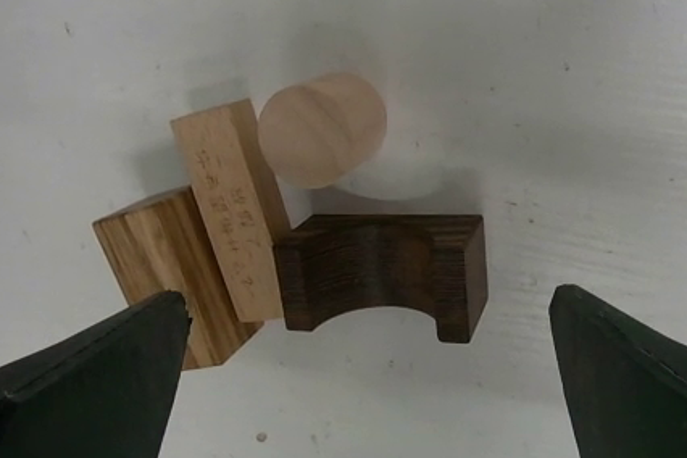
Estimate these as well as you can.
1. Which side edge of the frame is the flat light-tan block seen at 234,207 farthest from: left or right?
Right
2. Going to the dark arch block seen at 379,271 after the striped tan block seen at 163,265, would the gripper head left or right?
Right
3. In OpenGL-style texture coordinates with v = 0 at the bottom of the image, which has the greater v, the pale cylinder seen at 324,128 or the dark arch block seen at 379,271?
The pale cylinder
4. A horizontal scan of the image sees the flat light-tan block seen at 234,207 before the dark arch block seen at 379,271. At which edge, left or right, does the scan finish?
Right
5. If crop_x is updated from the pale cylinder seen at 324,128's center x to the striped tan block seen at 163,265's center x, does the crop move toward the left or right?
Left
